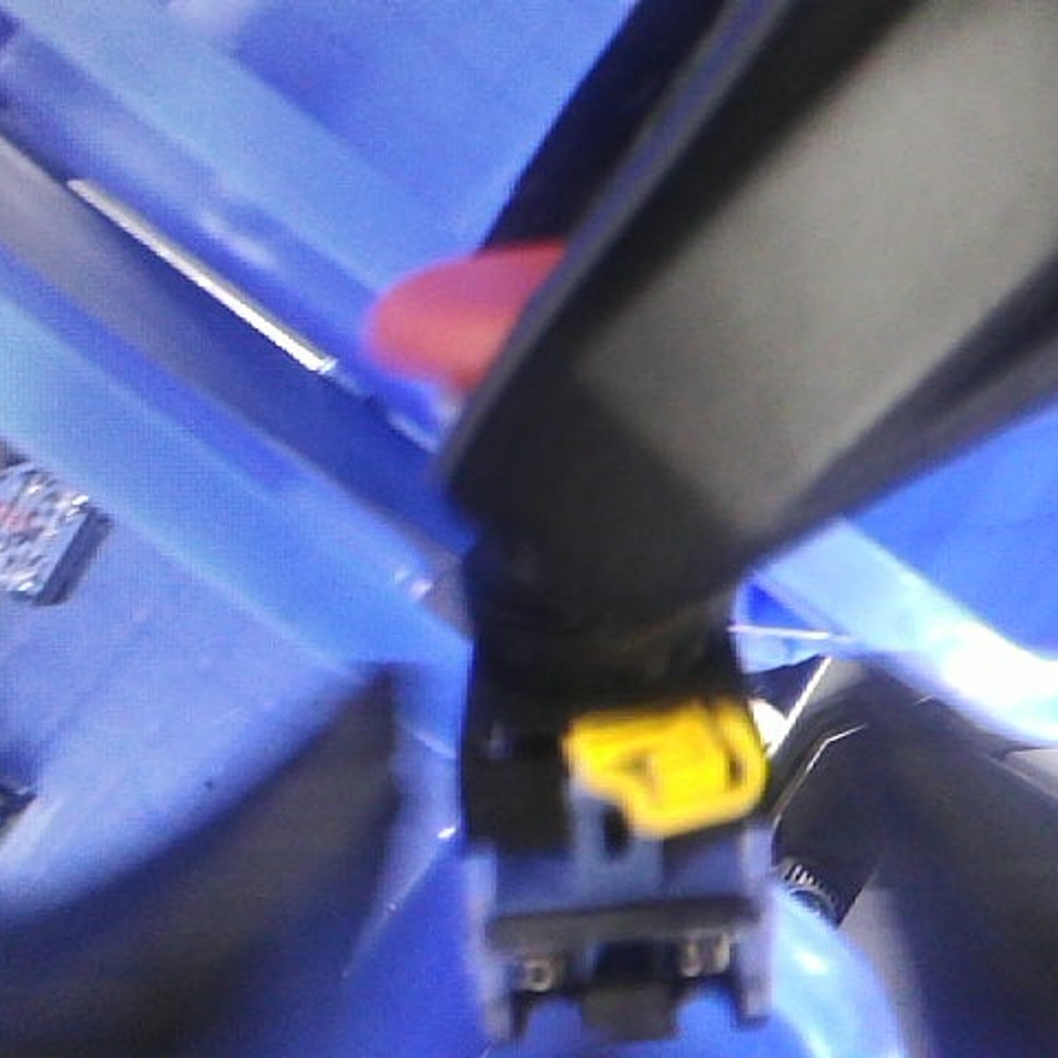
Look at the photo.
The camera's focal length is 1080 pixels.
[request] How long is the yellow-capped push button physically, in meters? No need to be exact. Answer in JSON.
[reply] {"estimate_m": 0.02}
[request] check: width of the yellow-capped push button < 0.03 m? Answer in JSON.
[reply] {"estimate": true}
